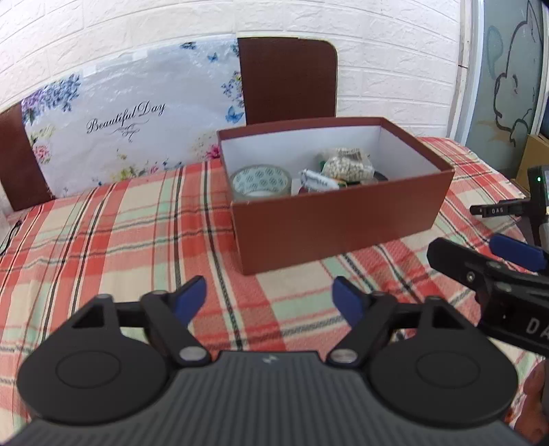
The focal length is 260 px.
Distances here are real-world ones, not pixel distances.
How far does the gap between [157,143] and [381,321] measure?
1.635 ft

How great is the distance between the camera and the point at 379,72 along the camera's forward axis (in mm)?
507

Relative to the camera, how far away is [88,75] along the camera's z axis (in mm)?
333

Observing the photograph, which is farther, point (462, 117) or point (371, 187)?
point (462, 117)

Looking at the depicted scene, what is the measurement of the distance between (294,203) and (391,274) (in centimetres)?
15.0

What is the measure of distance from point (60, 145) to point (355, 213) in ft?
1.813

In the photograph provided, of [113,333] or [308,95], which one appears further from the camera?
[308,95]

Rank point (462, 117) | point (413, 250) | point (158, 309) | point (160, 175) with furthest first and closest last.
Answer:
1. point (462, 117)
2. point (160, 175)
3. point (413, 250)
4. point (158, 309)

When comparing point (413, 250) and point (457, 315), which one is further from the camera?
point (413, 250)

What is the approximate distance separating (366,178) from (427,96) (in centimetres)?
51.0

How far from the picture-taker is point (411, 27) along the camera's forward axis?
436 millimetres

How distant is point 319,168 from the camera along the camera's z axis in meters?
0.420

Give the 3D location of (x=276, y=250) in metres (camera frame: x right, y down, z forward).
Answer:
(0.010, 0.031, 0.265)

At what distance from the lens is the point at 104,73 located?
34.3cm

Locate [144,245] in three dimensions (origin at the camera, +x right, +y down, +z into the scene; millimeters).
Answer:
(-167, 34, 319)

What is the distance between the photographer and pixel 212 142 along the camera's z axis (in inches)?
19.39

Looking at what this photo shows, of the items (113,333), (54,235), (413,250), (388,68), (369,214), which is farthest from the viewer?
(388,68)

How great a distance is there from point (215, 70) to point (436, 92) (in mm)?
631

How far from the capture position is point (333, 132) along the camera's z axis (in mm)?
385

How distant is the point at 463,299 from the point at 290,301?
8.21 inches

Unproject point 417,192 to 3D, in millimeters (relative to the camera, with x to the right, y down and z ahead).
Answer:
(173, -32, 259)

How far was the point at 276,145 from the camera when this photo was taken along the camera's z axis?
0.376 m

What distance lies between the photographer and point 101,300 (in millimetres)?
82
